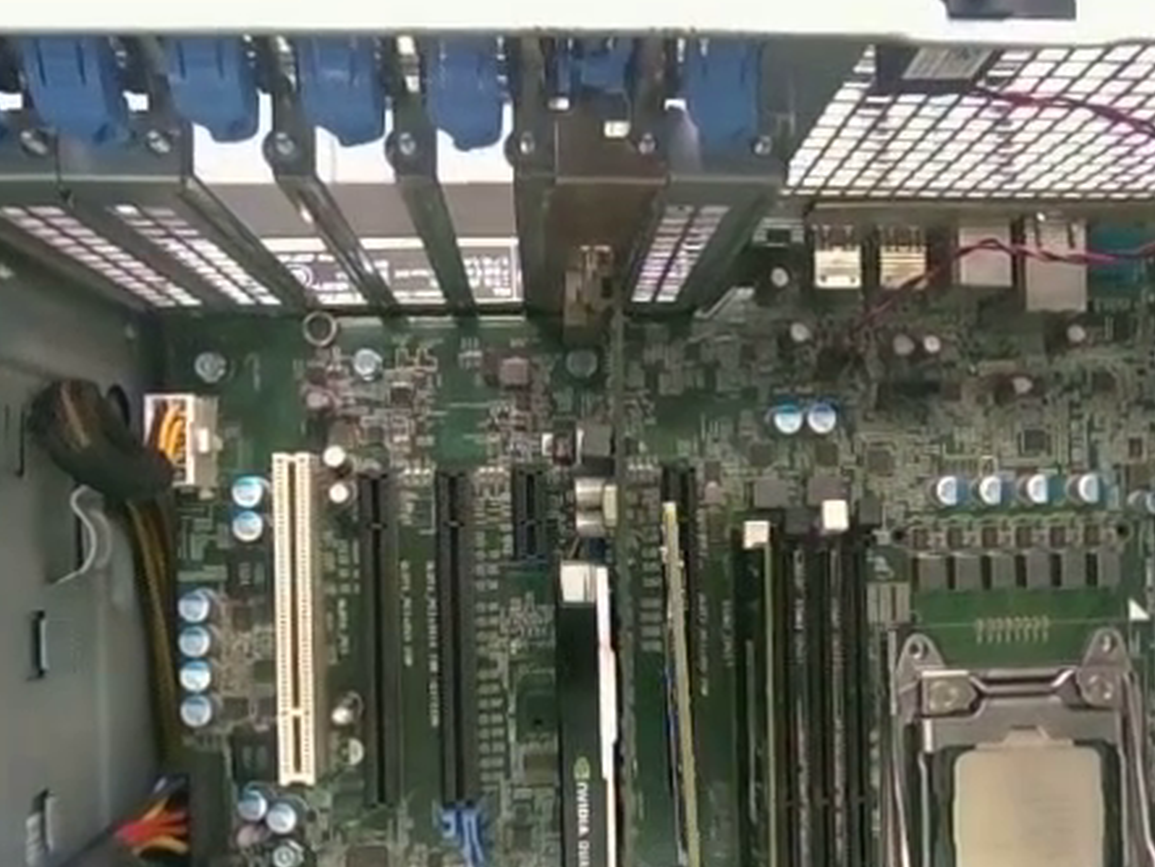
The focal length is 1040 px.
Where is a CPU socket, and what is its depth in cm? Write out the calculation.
Position in the image: (1027, 823)
Endpoints: (893, 816), (1147, 809)
Size in the image = √((1147 - 893)² + (816 - 809)²) = 254 px
Physical size ≈ 7.4 cm
Distance = focal length · physical size / size in the image = 1040 · 7.4 / 254 = 30.3 cm
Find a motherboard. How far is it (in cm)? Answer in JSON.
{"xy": [1030, 415], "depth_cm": 29.7}
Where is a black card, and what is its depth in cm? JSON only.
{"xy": [590, 745], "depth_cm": 21.6}
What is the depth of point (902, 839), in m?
0.289
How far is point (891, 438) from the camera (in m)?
0.294
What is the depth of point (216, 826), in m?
0.263
